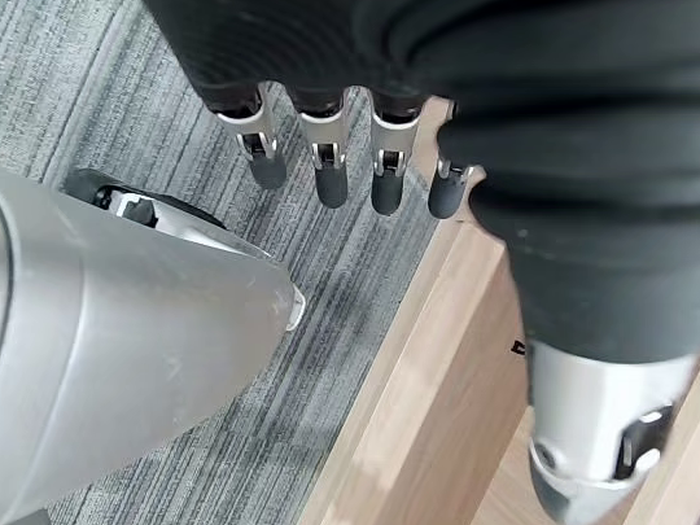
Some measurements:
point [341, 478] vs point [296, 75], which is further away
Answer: point [341, 478]
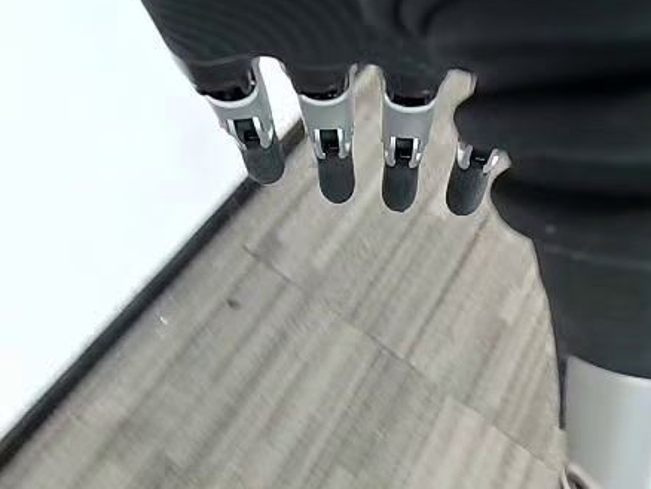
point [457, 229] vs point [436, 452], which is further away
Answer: point [457, 229]
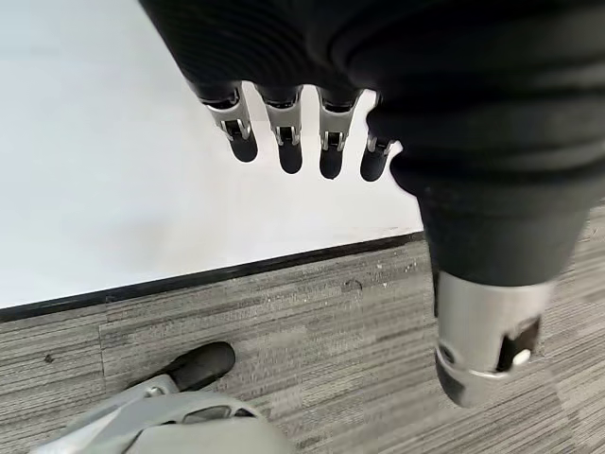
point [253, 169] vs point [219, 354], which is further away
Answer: point [219, 354]
